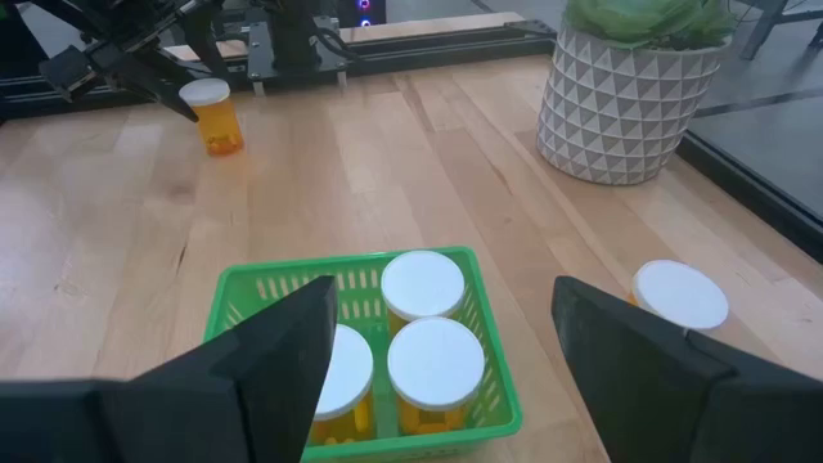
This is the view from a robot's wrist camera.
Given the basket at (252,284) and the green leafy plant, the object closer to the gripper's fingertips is the basket.
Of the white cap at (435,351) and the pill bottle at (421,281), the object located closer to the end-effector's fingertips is the white cap.
